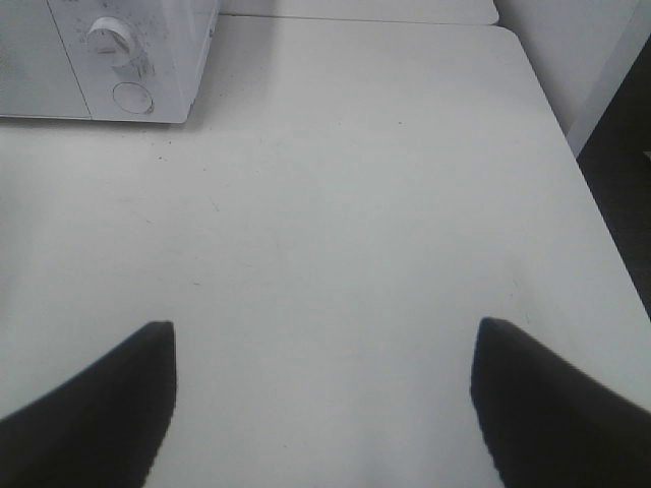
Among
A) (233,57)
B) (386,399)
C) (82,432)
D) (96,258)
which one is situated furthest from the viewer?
(233,57)

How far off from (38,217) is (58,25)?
163mm

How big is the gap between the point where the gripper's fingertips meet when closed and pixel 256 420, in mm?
245

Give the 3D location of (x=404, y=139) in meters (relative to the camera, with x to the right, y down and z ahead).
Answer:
(0.083, -0.089, 0.532)

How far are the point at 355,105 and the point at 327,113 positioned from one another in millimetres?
36

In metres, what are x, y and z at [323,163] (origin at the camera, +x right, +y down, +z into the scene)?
(-0.001, -0.061, 0.504)

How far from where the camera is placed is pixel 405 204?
1.545 ft

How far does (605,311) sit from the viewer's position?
15.89 inches

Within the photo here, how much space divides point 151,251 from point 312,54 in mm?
335

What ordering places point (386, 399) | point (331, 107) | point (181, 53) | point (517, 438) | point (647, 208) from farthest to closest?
point (647, 208), point (331, 107), point (181, 53), point (386, 399), point (517, 438)

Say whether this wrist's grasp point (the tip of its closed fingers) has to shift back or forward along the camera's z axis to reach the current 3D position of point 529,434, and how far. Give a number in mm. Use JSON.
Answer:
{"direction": "back", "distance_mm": 26}

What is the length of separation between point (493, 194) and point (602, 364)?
176 millimetres

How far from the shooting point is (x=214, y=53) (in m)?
0.622

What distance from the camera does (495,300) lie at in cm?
40.6

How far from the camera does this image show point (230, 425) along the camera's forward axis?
0.337 meters

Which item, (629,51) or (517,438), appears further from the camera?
(629,51)

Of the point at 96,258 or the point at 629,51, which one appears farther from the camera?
the point at 629,51

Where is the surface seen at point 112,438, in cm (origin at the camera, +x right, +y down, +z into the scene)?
(-3.6, 3.6, 8.6)

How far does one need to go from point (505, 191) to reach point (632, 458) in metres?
0.446

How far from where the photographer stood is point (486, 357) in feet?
0.371

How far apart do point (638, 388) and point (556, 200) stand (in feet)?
0.602

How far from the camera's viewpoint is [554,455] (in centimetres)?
8.6

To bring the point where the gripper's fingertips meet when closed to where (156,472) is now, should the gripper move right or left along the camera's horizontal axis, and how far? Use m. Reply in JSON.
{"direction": "left", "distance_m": 0.106}

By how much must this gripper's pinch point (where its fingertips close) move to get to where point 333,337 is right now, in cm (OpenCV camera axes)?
(0.6, 5.3, 25.9)

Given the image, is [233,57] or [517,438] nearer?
[517,438]

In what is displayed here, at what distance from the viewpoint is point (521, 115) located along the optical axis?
0.567 metres

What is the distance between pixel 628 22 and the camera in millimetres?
479
